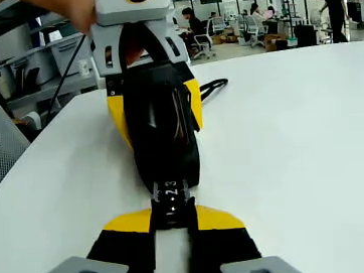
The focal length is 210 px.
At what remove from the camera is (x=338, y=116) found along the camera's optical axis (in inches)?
7.49

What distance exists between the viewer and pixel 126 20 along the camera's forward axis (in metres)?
0.192

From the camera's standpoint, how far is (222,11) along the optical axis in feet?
15.797

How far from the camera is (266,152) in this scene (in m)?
0.172

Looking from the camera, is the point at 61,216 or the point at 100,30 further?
the point at 100,30

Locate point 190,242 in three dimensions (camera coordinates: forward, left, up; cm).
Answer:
(11.3, -0.5, -6.2)

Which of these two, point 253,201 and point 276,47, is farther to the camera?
point 276,47

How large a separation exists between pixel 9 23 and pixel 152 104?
1.579 metres

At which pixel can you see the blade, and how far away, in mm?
(170, 196), 131 mm

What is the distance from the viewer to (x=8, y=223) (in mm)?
130

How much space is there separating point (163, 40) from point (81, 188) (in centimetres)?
16.8

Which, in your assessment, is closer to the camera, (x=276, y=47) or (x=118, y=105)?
(x=118, y=105)

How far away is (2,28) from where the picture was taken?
0.951 metres

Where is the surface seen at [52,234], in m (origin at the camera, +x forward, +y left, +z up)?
(0.124, 0.093, -0.076)

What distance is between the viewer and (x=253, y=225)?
0.376 ft

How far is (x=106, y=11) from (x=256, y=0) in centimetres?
609.2

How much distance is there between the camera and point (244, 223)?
117mm

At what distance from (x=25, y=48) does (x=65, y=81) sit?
58.66 inches
